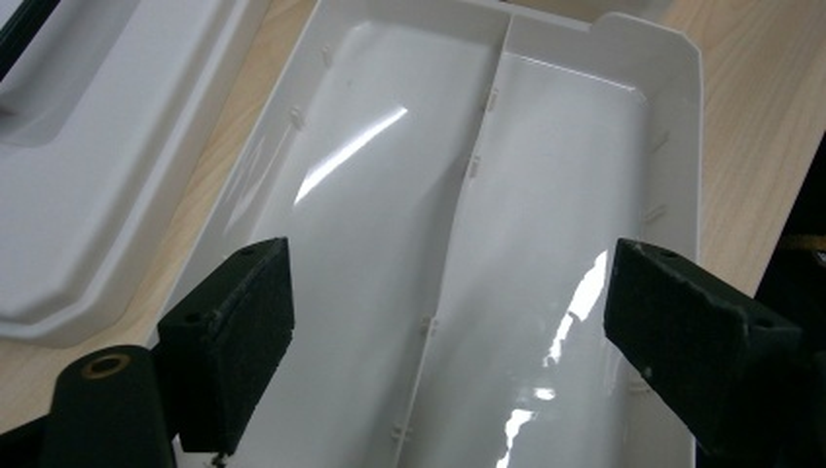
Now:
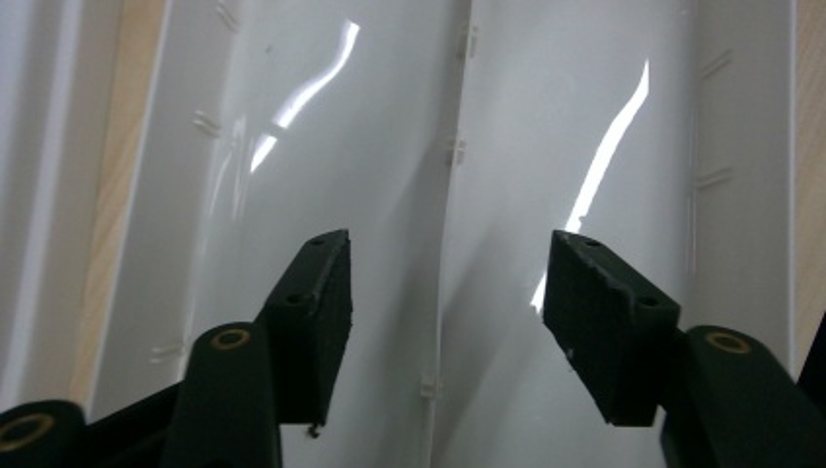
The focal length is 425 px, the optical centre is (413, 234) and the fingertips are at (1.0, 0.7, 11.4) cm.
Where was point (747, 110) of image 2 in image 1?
[677, 167]
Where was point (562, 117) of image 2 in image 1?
[552, 159]
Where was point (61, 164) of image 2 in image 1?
[188, 123]
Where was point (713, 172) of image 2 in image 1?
[654, 209]
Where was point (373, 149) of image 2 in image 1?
[409, 160]
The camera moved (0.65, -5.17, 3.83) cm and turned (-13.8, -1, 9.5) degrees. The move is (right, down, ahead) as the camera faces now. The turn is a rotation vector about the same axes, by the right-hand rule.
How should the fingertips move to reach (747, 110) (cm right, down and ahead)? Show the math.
Match in image 1: (677, 167)
Lens distortion: small
Corrected for the turn = (677, 167) rotated by (13.8, 1, -9.5) degrees = (685, 5)
Shift in y = 5 − 110 = -105 px
Pixels from centre = 5 − 234 = -229 px
Depth = (focal length × move down − pixels from centre × move ahead) ÷ shift = (425 × (-5.17) − (-229) × 3.83) ÷ (-105) = (-2197.25 − (-877.07)) ÷ (-105) = -1320.18 ÷ (-105) = 12.6 cm
Right of the camera = (x − centre x) × depth ÷ focal length = (747 − 413) × 12.6 ÷ 425 = 9.9 cm
Down from the camera = (y − centre y) × depth ÷ focal length = (110 − 234) × 12.6 ÷ 425 = -3.7 cm
Offset = (right, down, depth) − fingertips = (9.9, -3.7, 12.6) − (1.0, 0.7, 11.4) = (8.9, -4.4, 1.2) cm
If I closed now, would that point be between the fingertips? no
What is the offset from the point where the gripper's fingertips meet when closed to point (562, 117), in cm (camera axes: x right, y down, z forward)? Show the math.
Match in image 1: (552, 159)
Lens distortion: small
Corrected for the turn = (552, 159) rotated by (13.8, 1, -9.5) degrees = (548, 21)
Shift in y = 21 − 117 = -96 px
Pixels from centre = 21 − 234 = -213 px
Depth = (focal length × move down − pixels from centre × move ahead) ÷ shift = (425 × (-5.17) − (-213) × 3.83) ÷ (-96) = (-2197.25 − (-815.79)) ÷ (-96) = -1381.46 ÷ (-96) = 14.4 cm
Right of the camera = (x − centre x) × depth ÷ focal length = (562 − 413) × 14.4 ÷ 425 = 5.0 cm
Down from the camera = (y − centre y) × depth ÷ focal length = (117 − 234) × 14.4 ÷ 425 = -4.0 cm
Offset = (right, down, depth) − fingertips = (5.0, -4.0, 14.4) − (1.0, 0.7, 11.4) = (4.0, -4.7, 3.0) cm
If I closed now, would that point be between the fingertips? no
